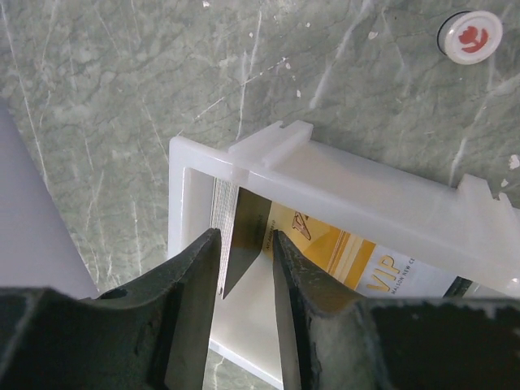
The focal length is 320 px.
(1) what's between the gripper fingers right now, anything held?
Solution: Nothing clearly held
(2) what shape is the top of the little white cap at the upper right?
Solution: It's round.
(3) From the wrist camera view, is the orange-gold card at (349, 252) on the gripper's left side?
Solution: no
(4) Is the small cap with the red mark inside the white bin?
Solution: No, it's on the grey surface outside the bin.
